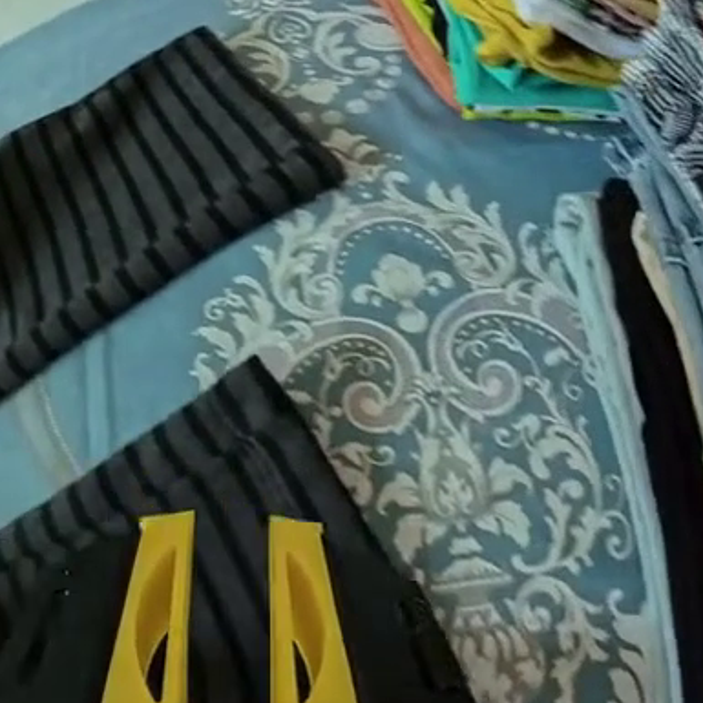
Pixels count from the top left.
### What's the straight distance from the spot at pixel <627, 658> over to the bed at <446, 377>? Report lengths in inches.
Approx. 7.6 in

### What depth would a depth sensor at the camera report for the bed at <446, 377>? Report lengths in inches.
Approx. 12.5 in

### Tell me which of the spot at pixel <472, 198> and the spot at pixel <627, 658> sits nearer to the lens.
The spot at pixel <627, 658>

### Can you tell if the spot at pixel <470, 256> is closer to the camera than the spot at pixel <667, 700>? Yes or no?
No

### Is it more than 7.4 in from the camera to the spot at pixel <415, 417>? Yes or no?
Yes

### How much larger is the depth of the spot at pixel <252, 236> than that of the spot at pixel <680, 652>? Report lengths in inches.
Approx. 6.7 in

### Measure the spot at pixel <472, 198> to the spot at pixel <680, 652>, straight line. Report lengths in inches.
Approx. 12.1 in

